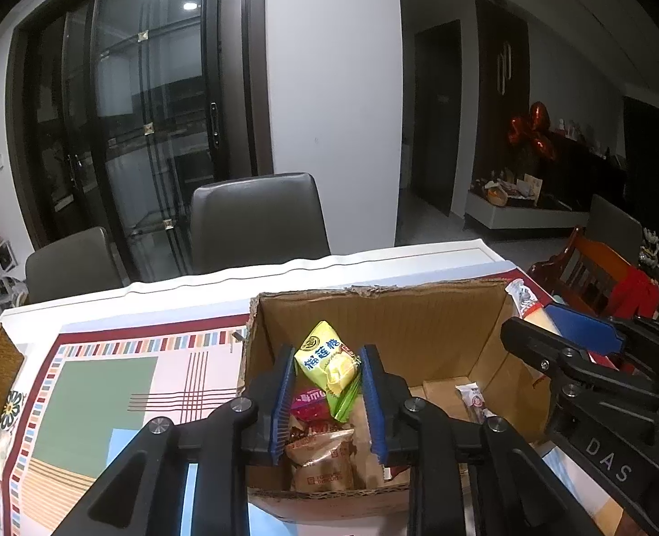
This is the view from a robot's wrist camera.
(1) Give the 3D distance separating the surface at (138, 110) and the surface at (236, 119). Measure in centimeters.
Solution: Around 50.5 cm
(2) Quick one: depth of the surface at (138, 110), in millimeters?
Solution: Around 911 mm
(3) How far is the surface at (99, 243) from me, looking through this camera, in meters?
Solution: Around 0.522 m
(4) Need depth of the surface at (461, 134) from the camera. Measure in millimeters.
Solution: Around 2157 mm
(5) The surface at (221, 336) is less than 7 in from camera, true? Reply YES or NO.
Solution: NO
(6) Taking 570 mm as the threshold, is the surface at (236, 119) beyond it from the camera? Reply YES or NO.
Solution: YES
